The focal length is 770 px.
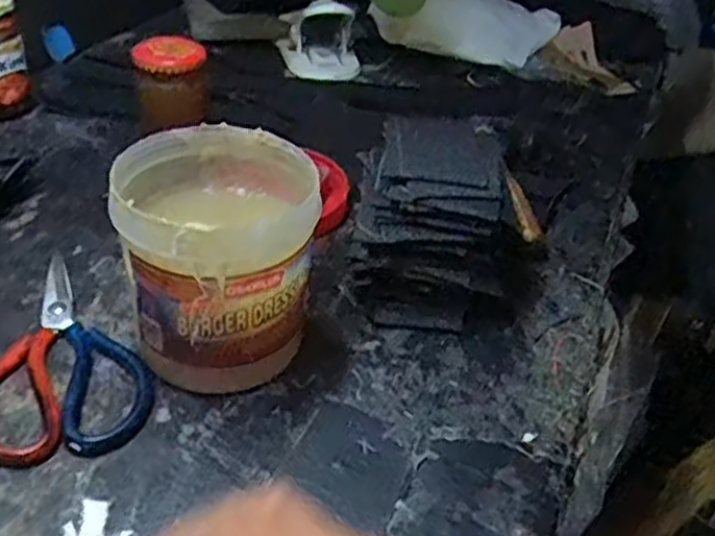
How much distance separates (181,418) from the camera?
46.0 centimetres

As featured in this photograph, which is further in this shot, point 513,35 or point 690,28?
point 690,28

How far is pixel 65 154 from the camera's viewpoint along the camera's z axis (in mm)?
671

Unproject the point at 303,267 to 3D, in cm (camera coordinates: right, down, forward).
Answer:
(-3.2, 0.0, 45.6)

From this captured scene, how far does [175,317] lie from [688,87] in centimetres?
100.3

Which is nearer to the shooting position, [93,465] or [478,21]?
[93,465]

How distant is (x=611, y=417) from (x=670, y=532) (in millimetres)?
265

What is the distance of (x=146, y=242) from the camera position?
40.4 centimetres

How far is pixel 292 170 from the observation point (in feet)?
1.581

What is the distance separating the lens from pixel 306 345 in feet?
1.695

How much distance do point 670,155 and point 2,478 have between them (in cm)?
115.3

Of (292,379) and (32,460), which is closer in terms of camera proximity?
(32,460)

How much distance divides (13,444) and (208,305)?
0.141 meters

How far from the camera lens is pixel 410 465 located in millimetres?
446

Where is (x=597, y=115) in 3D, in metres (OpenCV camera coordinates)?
(0.267, -0.170, 0.850)

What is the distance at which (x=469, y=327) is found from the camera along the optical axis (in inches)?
21.07

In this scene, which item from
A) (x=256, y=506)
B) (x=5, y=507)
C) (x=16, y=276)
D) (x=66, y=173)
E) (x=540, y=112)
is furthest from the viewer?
(x=540, y=112)

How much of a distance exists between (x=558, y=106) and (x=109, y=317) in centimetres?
57.0

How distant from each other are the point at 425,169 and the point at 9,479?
12.07 inches

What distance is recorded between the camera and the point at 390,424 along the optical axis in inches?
18.46

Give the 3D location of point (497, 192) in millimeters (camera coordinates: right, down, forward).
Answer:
(93, -50, 507)

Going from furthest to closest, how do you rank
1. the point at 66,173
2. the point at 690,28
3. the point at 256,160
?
the point at 690,28 > the point at 66,173 > the point at 256,160

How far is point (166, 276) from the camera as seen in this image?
1.359 ft
